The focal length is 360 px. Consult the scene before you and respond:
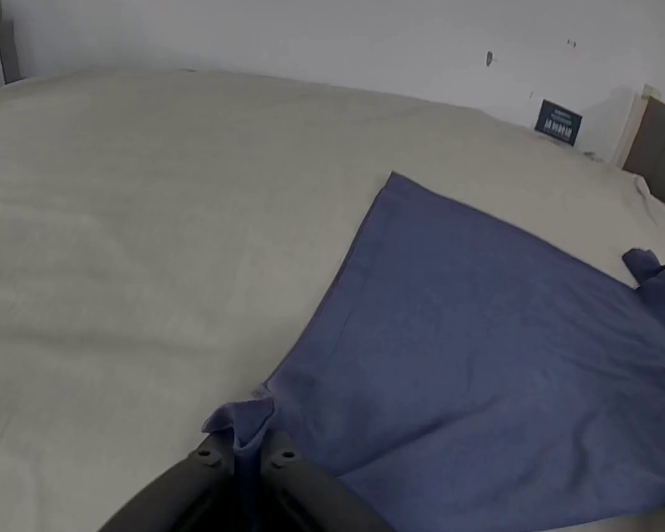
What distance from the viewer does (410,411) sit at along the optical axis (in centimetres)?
20.1

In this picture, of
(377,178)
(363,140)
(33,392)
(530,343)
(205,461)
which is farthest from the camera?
(363,140)

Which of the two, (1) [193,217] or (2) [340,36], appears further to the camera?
(2) [340,36]

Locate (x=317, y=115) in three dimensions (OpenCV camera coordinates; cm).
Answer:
(-1.8, -26.8, 60.3)

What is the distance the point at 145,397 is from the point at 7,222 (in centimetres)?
26.7

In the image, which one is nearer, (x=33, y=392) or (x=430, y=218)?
(x=33, y=392)

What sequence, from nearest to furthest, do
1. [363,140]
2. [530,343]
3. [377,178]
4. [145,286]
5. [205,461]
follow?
1. [205,461]
2. [145,286]
3. [530,343]
4. [377,178]
5. [363,140]

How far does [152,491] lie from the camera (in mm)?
63

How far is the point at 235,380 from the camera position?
20.2cm

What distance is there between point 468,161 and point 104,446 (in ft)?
2.004

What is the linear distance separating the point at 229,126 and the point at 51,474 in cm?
49.5

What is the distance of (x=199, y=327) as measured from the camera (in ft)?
0.736

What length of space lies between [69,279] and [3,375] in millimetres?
96

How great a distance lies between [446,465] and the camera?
178 millimetres

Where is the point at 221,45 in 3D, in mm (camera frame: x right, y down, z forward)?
(-289, -655, 884)

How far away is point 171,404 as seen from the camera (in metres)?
0.180

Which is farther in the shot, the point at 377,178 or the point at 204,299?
the point at 377,178

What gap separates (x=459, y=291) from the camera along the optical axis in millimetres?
295

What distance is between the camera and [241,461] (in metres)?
0.086

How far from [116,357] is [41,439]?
0.073 meters

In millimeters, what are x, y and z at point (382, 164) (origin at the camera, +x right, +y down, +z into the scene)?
(71, -136, 474)

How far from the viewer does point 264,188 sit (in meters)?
0.368

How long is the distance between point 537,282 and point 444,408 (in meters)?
0.196
